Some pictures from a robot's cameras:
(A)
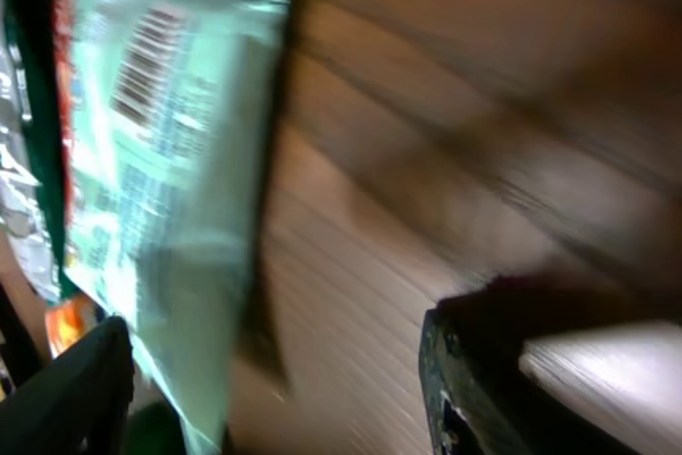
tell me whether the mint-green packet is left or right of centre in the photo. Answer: left
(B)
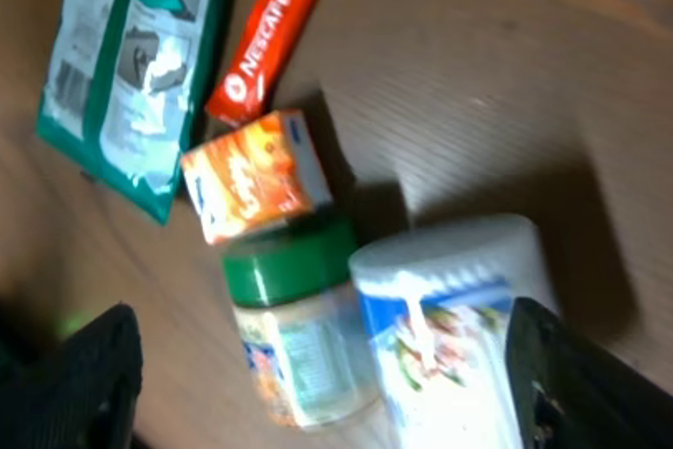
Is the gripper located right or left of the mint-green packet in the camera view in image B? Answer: right
